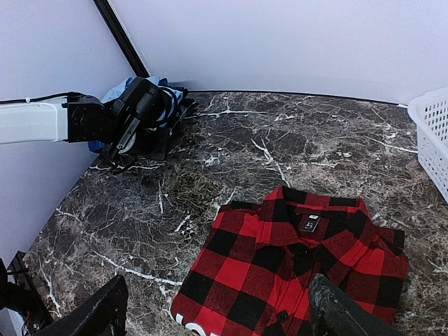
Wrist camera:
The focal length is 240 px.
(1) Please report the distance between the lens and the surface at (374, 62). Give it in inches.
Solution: 15.8
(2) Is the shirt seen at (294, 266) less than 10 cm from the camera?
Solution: No
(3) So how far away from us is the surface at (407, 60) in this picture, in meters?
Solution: 0.349
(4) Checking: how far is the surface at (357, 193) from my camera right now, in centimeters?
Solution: 32.7
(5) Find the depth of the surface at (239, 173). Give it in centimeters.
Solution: 43.8
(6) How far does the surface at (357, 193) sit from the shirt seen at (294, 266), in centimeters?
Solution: 15.9
